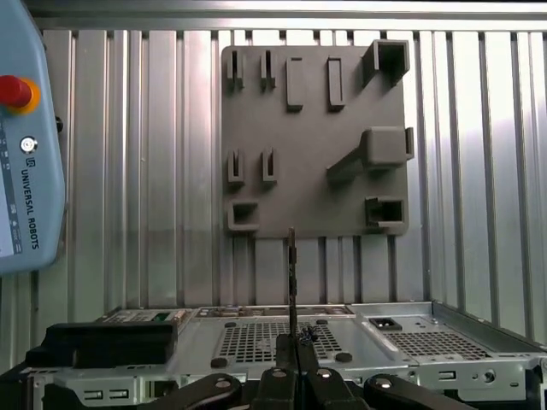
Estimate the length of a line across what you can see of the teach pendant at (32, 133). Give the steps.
Real size ~ 25.9 cm
Edge pixels: (32, 18), (32, 269)
Apparent size = 269 - 18 = 251 px
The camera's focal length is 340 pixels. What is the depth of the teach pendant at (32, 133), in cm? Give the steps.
Depth = focal length * real size / apparent size = 340 * 25.9 / 251 = 35.1 cm
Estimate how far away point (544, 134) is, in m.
0.397
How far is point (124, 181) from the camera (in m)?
0.377
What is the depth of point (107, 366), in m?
0.217
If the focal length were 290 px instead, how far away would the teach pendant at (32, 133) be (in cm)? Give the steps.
Depth = focal length * real size / apparent size = 290 * 25.9 / 251 = 29.9 cm
